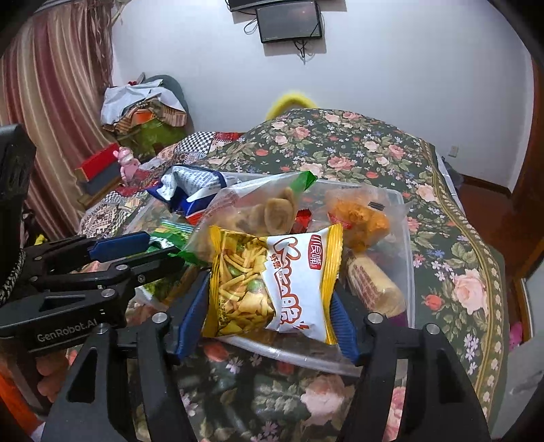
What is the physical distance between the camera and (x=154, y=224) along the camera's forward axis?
0.290 meters

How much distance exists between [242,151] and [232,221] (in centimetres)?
39.9

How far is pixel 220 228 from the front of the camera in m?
0.118

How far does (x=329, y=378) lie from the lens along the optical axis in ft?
0.445

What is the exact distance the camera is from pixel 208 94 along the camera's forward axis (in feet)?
4.549

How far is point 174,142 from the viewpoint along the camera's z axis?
148.5cm

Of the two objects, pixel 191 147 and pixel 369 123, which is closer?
pixel 369 123

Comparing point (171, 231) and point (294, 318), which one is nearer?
point (294, 318)

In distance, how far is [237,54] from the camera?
3.641 feet

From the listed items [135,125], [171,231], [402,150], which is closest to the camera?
[171,231]

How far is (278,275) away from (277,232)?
38mm

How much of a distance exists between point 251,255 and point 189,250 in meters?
0.044

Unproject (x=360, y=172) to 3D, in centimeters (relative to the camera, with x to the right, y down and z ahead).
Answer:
(20.5, -11.5, 41.4)

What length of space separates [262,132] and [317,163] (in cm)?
18.3

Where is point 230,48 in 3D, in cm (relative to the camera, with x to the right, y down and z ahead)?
(-25.1, -125.4, 108.2)

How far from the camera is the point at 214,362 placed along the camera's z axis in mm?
156

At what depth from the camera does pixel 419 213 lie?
0.972ft

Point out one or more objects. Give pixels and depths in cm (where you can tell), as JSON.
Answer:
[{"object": "orange snack bag", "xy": [360, 214], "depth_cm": 14.2}, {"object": "clear plastic bin", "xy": [406, 238]}, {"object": "red box", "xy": [99, 163], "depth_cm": 83.5}, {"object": "floral bedspread", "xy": [459, 272]}]
